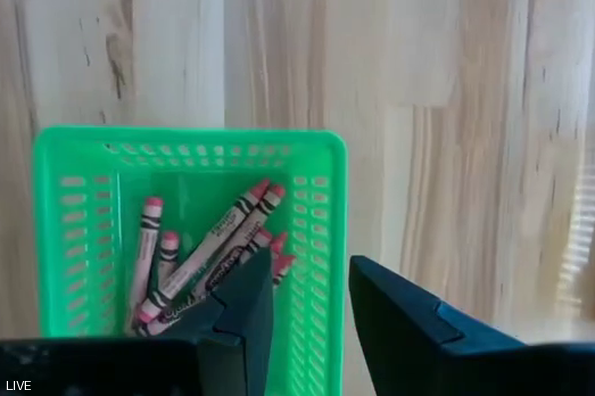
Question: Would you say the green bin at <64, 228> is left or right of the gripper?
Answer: left

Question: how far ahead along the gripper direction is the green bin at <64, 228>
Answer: roughly 33 mm

